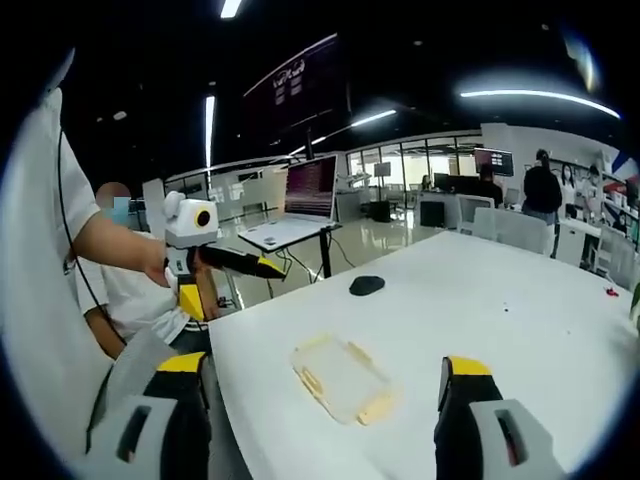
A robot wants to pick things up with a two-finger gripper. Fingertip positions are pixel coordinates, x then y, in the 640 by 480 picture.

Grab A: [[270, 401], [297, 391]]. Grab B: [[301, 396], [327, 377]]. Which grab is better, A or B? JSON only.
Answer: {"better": "B", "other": "misses"}

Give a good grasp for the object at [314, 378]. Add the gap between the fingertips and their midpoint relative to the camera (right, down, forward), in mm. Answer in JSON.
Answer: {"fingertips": [[303, 389], [321, 379]], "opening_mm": 35, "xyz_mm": [-13, 206, 290]}

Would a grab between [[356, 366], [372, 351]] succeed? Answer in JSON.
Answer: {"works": true}

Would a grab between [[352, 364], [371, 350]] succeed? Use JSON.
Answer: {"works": true}

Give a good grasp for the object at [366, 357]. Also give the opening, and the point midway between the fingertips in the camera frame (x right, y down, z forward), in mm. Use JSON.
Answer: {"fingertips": [[342, 360], [381, 353]], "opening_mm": 72, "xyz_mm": [72, 180, 336]}

